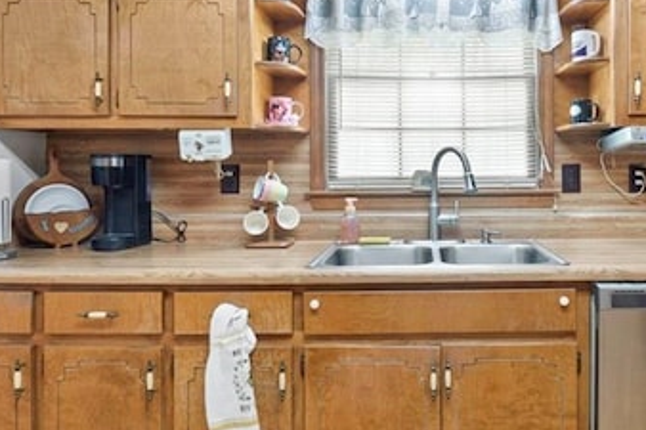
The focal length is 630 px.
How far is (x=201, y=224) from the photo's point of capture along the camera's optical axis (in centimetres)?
280

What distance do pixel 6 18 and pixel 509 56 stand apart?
194 centimetres

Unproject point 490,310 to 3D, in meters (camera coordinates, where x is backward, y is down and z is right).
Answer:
(-1.93, 0.30, 0.52)

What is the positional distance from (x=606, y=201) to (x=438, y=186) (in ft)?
2.38

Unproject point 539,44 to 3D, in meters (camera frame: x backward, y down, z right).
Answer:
(-2.44, -0.69, 0.88)

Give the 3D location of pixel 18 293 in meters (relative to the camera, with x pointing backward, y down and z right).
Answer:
(-2.17, 0.24, -0.92)

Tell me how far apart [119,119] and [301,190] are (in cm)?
74

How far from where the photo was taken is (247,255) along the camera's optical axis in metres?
2.38

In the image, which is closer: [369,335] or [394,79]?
[369,335]

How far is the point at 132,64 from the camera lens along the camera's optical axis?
2.45 meters

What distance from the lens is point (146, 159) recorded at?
2.67m

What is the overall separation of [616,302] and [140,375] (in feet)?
4.88

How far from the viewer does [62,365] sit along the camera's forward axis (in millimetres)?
2159

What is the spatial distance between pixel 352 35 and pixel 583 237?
50.6 inches

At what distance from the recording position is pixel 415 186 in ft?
8.64

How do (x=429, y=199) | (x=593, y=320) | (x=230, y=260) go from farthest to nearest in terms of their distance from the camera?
(x=429, y=199), (x=230, y=260), (x=593, y=320)

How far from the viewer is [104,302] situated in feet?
6.99

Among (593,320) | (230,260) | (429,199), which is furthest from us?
(429,199)

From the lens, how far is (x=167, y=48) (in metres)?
2.42

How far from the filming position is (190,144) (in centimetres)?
249

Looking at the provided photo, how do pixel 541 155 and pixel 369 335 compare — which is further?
pixel 541 155

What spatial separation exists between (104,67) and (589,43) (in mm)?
1820

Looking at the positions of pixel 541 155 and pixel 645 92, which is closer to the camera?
pixel 645 92
